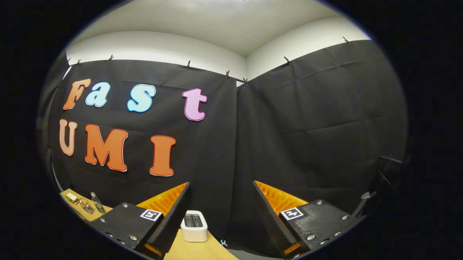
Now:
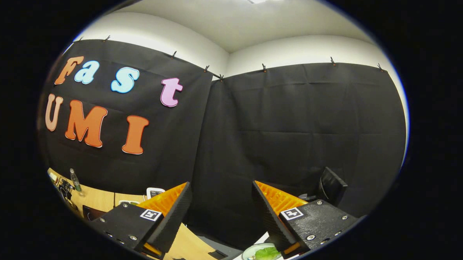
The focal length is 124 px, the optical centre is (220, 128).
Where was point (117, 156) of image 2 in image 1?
[145, 179]
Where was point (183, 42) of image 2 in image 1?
[193, 52]
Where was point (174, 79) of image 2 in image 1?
[195, 91]
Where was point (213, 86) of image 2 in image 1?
[240, 92]
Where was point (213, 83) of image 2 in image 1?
[239, 89]
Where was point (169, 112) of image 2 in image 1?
[197, 127]
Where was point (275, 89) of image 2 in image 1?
[309, 80]
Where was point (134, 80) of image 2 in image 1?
[151, 97]
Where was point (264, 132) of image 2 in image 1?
[311, 132]
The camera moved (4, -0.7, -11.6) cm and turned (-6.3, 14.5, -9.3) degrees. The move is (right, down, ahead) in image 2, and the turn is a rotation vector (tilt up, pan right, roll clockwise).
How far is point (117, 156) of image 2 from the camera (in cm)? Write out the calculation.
Same point in image 1: (145, 179)
Lens distortion: too large to triangulate
Depth: about 60.0 cm
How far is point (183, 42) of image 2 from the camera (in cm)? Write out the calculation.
Same point in image 1: (193, 52)
Lens distortion: too large to triangulate
Depth: about 124.0 cm
